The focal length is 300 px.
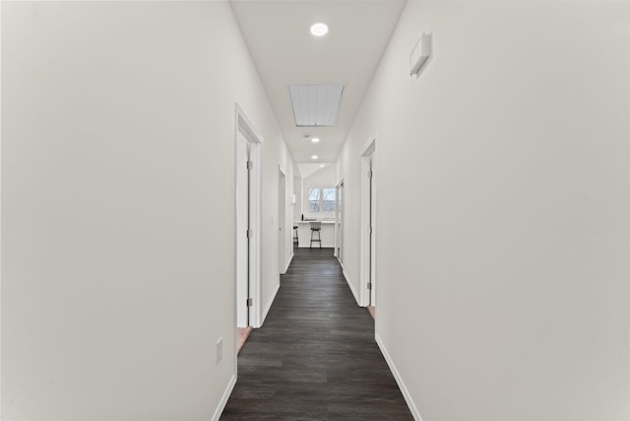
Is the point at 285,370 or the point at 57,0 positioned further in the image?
the point at 285,370

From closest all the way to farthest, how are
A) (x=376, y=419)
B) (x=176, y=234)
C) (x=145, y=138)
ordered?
(x=145, y=138) → (x=176, y=234) → (x=376, y=419)

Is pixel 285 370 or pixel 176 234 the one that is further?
pixel 285 370

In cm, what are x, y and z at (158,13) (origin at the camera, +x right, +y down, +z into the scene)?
(-58, -74, 113)

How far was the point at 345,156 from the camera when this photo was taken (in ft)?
19.0

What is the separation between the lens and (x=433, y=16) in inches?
61.3

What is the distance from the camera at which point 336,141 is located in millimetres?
5906

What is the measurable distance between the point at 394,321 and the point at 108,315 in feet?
6.50

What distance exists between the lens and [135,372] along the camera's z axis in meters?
1.00

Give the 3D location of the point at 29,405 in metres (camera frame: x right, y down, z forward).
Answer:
(-0.61, 0.42, 0.64)

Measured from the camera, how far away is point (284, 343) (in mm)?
2850

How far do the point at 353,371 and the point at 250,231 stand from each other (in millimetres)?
1632

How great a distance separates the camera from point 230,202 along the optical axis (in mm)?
2109

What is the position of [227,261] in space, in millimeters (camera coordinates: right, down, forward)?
(-590, 347, 2041)

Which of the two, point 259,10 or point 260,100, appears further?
point 260,100

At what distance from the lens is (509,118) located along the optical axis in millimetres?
962

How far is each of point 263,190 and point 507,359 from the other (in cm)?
276

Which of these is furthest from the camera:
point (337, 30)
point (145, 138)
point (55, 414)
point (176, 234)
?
point (337, 30)

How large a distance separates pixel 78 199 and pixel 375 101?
9.02 feet

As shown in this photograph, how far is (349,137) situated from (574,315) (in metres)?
4.58

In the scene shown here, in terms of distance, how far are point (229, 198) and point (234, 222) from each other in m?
0.20

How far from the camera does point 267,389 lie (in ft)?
7.04

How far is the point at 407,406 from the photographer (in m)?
1.95
